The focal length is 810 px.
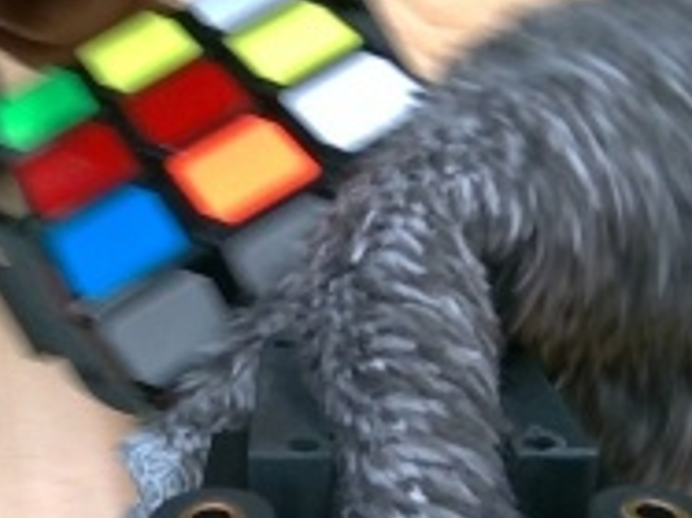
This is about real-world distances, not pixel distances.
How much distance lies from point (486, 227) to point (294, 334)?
2.4 centimetres

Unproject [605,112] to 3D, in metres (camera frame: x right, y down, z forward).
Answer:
(0.028, -0.016, 0.091)

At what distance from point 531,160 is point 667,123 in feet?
0.053

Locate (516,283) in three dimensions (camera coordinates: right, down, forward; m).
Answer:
(0.019, 0.003, 0.089)

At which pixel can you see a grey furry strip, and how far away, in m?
(575,253), 0.088 m

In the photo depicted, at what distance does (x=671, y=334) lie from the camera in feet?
0.308

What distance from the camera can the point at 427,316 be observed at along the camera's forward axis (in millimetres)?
80

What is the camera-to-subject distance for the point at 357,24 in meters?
0.143

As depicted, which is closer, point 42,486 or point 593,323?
point 593,323

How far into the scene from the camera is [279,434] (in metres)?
0.077

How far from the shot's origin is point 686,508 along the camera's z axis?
6.9 centimetres

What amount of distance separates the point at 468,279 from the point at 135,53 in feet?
0.283

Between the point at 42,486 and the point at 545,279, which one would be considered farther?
the point at 42,486

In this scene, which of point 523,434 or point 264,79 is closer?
point 523,434

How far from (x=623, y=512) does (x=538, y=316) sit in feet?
0.089

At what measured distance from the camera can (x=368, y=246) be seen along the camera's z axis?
8.5 cm

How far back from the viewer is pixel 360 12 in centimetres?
14.4

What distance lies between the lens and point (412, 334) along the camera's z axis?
0.079 metres
